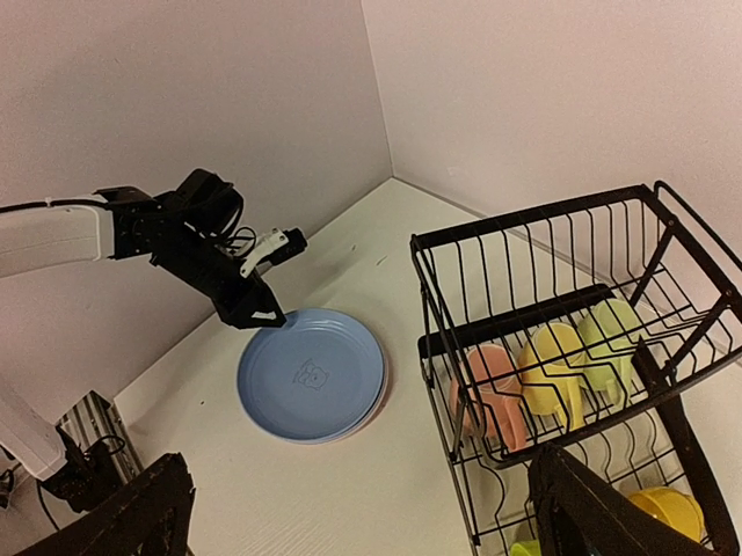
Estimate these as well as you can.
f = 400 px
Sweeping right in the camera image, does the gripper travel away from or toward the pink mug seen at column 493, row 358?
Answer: toward
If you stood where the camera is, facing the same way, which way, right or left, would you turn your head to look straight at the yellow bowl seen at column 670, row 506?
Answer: right
